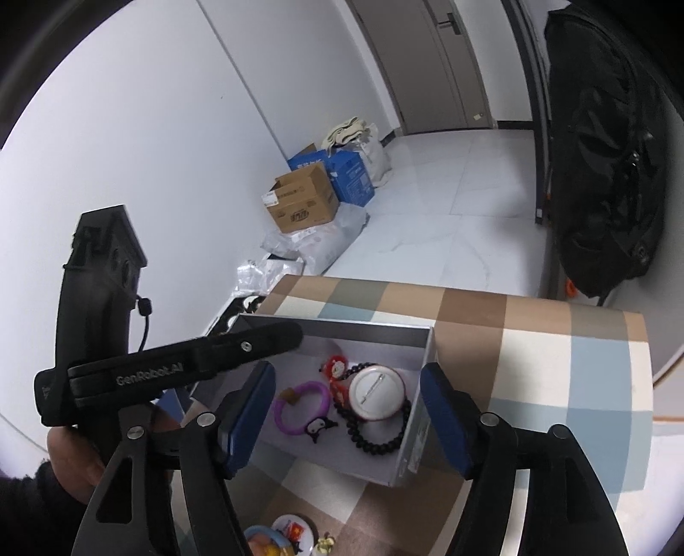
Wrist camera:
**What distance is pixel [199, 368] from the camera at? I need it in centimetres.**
About 9.6 cm.

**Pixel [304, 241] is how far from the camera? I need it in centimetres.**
About 105.2 cm.

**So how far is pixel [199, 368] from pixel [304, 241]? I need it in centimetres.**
About 99.7 cm.

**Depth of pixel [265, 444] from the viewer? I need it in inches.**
About 7.9 in.

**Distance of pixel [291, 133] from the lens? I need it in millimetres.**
About 1182 mm.

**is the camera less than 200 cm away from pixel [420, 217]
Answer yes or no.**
Yes.

